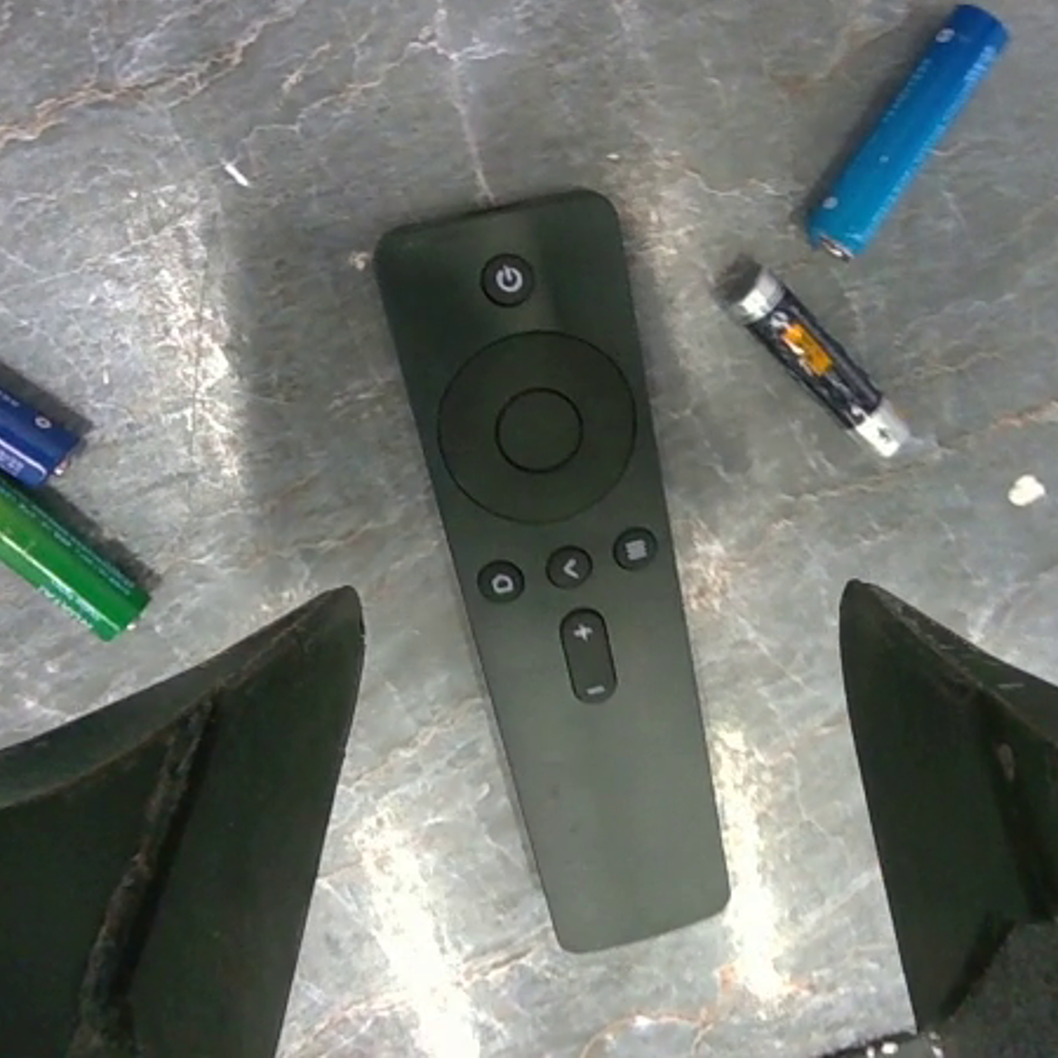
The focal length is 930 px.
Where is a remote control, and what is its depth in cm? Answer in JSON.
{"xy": [506, 299], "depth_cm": 13.9}
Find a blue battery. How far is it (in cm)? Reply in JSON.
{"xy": [969, 36], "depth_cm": 14.4}
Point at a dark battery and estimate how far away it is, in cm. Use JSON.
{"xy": [762, 299], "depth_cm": 15.2}
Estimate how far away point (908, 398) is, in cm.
17.5
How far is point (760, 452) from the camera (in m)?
0.17
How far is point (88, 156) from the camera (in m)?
0.14
